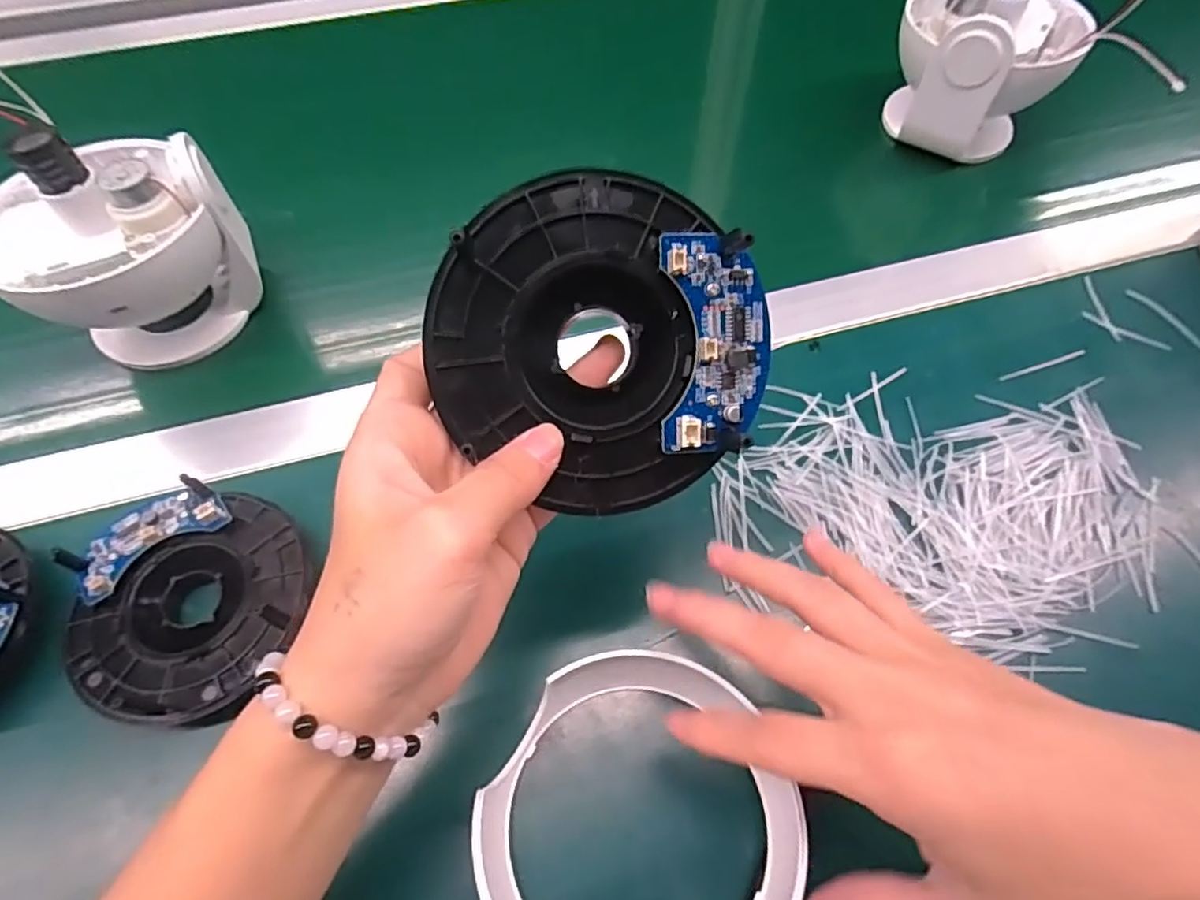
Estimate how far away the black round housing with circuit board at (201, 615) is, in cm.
27.6
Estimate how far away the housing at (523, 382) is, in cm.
19.2
